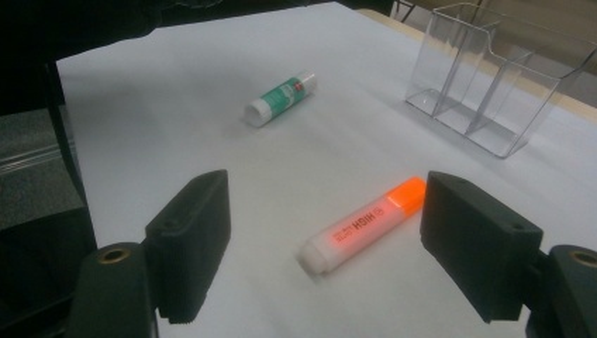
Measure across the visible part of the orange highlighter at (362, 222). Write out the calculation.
Physical span ≈ 2.2 cm
Endpoints: (356, 212), (374, 240)
Span in the image = √((374 - 356)² + (240 - 212)²) = 33 px
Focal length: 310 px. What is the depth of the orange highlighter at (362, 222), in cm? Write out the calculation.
Depth = focal length · physical span / span in the image = 310 · 2.2 / 33 = 20.7 cm
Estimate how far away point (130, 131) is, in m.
0.29
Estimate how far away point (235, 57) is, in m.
0.42
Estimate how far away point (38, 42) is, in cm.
25.3
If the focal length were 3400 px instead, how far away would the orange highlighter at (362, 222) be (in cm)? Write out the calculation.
Depth = focal length · physical span / span in the image = 3400 · 2.2 / 33 = 226.7 cm
